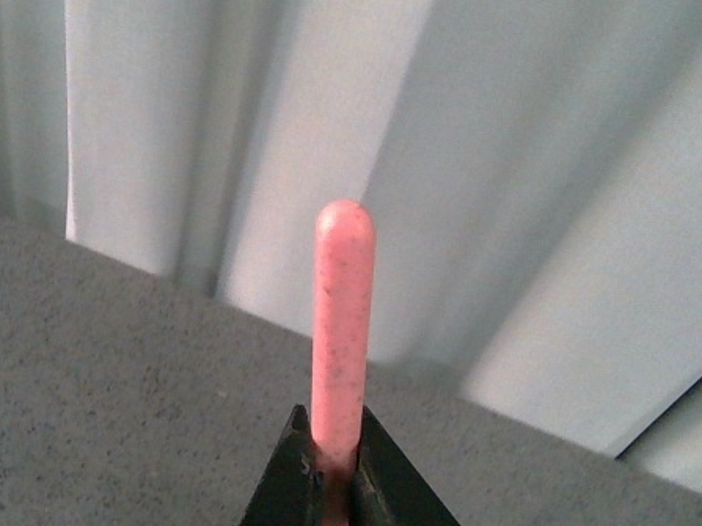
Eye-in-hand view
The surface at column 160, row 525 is 0 millimetres above the tabletop.
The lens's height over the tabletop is 325 millimetres.
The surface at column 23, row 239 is 0 millimetres above the tabletop.
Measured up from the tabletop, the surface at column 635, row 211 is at 165 millimetres.
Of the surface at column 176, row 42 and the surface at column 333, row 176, the surface at column 333, row 176 is lower.
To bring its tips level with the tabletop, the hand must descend 240 millimetres.
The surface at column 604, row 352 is 75 millimetres above the tabletop.
